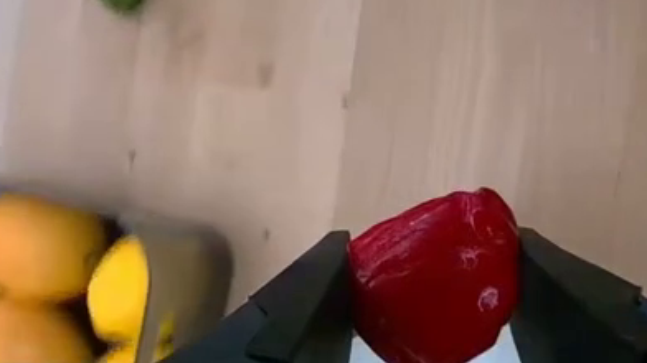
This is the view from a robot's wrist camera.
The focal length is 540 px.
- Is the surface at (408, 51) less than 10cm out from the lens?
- No
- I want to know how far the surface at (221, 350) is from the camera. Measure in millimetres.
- 63mm
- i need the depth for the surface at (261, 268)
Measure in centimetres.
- 30.0cm
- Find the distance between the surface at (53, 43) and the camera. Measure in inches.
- 14.0in
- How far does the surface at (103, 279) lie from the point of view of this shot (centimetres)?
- 28.1cm
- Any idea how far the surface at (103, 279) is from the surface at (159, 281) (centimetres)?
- 4.3cm
